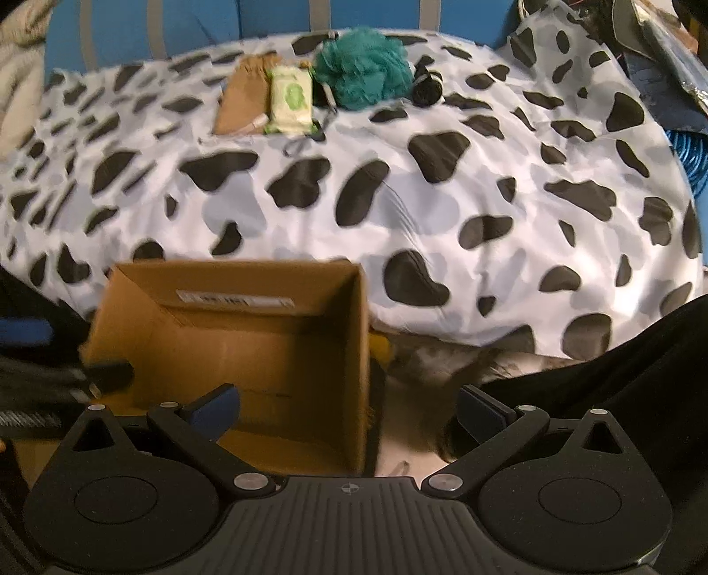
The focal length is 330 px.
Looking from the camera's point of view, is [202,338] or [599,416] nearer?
[599,416]

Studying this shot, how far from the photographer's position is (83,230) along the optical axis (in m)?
0.324

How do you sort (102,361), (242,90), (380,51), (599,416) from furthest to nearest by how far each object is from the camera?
(242,90) → (380,51) → (102,361) → (599,416)

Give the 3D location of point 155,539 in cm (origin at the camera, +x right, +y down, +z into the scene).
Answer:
(-3.1, 3.7, 3.6)

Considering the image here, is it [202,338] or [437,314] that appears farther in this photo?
[202,338]

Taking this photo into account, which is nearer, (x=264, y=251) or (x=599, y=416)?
(x=599, y=416)

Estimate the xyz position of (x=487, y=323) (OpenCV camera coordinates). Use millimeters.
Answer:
(150, 17, 339)

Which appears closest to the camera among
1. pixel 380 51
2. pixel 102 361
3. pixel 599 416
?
pixel 599 416

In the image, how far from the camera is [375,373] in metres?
0.381

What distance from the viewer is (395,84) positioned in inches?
14.30

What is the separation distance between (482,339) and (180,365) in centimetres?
37.7

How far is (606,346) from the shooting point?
1.041 ft

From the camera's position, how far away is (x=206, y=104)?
42.9 cm

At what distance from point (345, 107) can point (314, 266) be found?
273 millimetres

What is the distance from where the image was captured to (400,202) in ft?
1.034

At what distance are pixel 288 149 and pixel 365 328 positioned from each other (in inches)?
9.76

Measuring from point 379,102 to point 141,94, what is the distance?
53.1 cm

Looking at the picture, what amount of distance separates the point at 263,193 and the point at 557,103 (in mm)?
490

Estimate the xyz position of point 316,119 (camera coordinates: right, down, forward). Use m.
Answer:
(-0.044, -0.250, 0.390)

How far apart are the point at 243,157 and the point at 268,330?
0.216m

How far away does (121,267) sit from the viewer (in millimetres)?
286

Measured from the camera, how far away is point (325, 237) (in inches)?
12.60

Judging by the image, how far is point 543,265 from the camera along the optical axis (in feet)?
0.983
